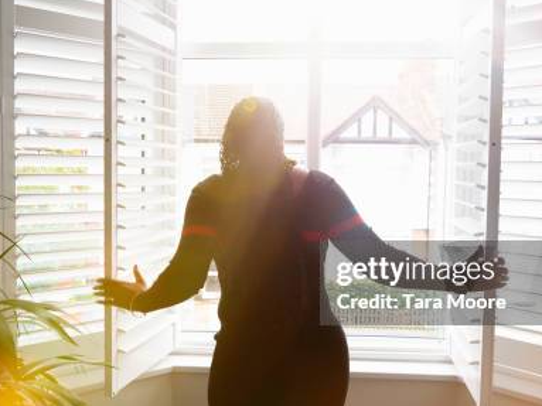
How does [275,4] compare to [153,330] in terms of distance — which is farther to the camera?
[275,4]

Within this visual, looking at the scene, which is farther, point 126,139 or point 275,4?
point 275,4

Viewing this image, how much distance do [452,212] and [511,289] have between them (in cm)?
36

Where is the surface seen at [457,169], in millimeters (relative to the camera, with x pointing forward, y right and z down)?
(2042, 657, -120)

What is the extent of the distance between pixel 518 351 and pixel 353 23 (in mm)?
1407

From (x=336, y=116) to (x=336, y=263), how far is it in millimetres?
630

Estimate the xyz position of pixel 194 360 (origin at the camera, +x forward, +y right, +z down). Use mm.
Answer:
(2296, -311, 638)

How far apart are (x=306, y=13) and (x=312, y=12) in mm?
26

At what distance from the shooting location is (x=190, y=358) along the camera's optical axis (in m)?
2.31

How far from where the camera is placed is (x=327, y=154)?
2421 millimetres

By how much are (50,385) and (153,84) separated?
1286 mm

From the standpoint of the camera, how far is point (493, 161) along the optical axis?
1535mm

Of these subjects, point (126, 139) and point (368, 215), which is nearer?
point (126, 139)

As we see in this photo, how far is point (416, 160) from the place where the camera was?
2.45m

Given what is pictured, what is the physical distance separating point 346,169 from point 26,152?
4.19 ft

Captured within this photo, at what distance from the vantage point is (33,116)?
1818 millimetres

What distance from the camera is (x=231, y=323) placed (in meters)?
1.46

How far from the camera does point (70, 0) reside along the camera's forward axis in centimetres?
187

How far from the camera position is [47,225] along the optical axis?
189cm

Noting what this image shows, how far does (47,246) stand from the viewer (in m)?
1.87

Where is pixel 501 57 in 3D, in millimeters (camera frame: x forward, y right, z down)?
(1486, 588, -373)
